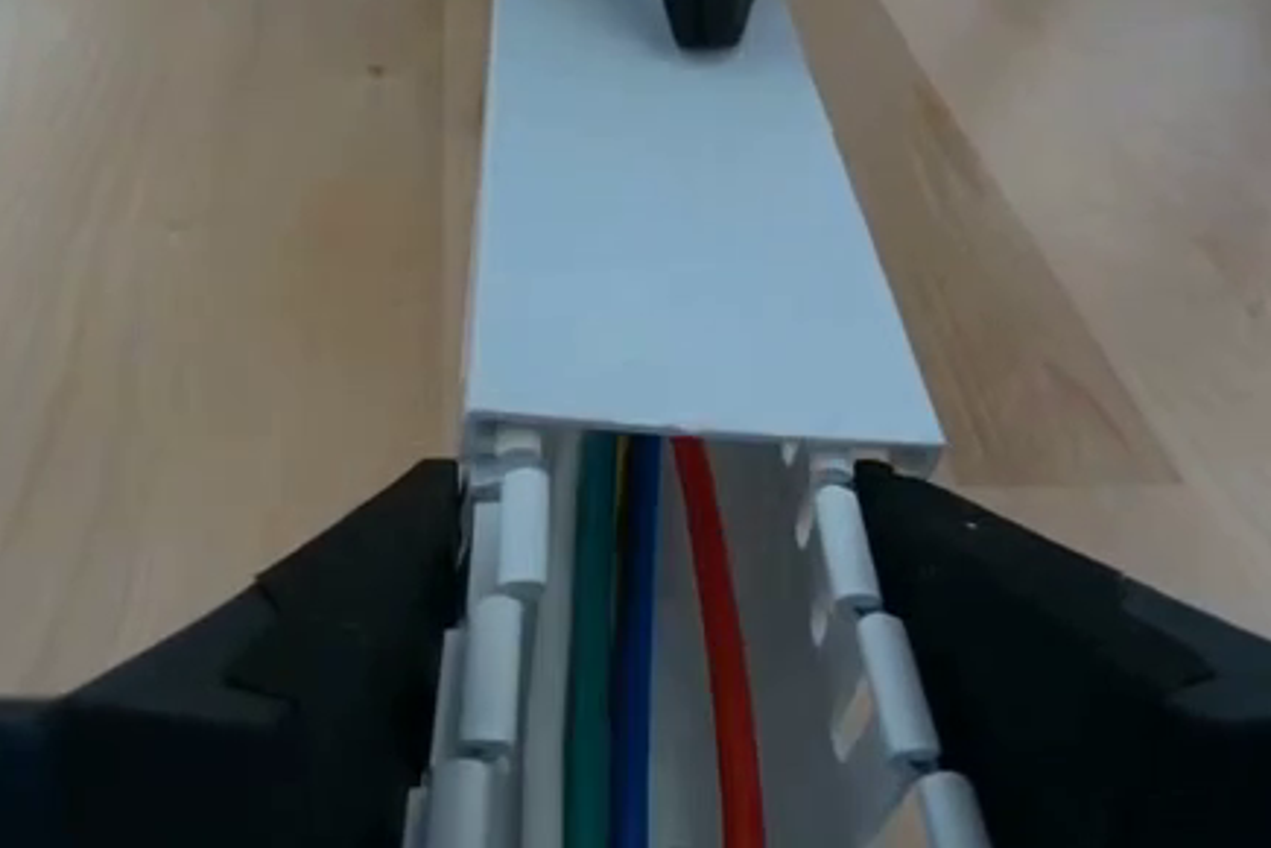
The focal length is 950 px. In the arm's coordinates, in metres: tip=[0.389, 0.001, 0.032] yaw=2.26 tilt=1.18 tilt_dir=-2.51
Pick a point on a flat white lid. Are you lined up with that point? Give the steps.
Flat white lid: at (682, 244)
Spot straight below the gripper: (670, 504)
Offset right in the picture ≈ 0.000 m
Offset up in the picture ≈ 0.028 m
Picture right, in the arm's axes = (cos(yaw), sin(yaw)) = (cos(2.26), sin(2.26)) = (-0.636, 0.772)
Picture up, in the arm's axes = (-sin(yaw), cos(yaw)) = (-0.772, -0.636)
Move = offset right · picture right + offset up · picture up = 0.000 · (-0.636, 0.772) + 0.028 · (-0.772, -0.636) = (-0.022, -0.018) m
Target = tip + move = (0.389, 0.001) + (-0.022, -0.018) = (0.367, -0.017) m
Distance to move = √((-0.022)² + (-0.018)²) = 0.028 m
Lined up (within 0.02 m)? 0.028 ≥ 0.02, so no
